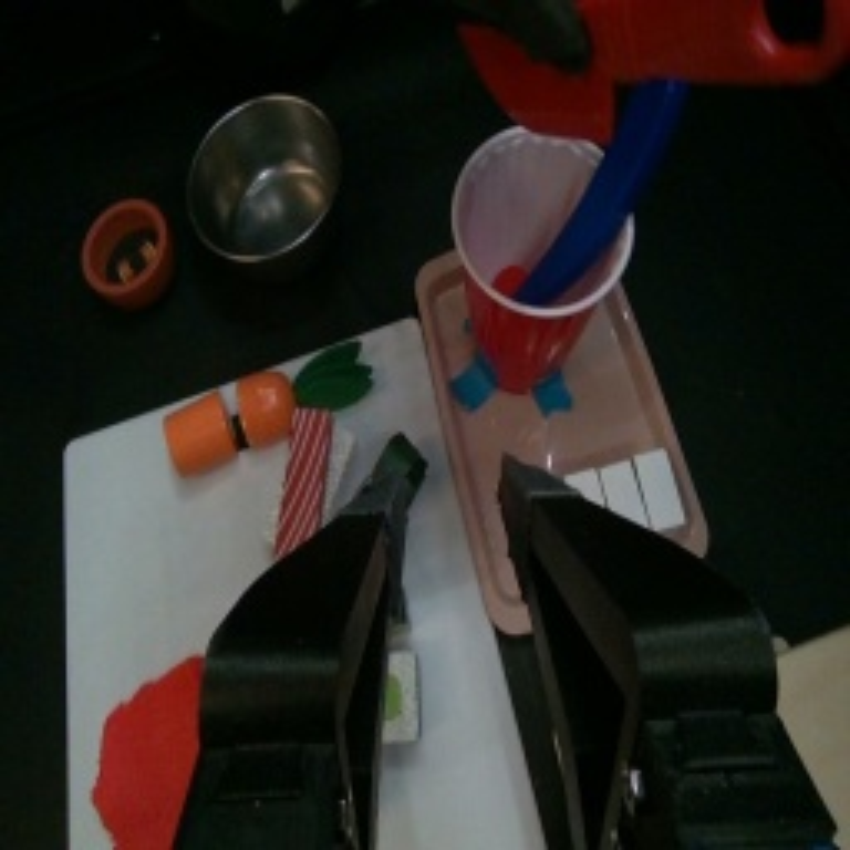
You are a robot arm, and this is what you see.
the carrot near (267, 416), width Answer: 34 millimeters or so.
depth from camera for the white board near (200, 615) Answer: It's about 327 millimeters away.
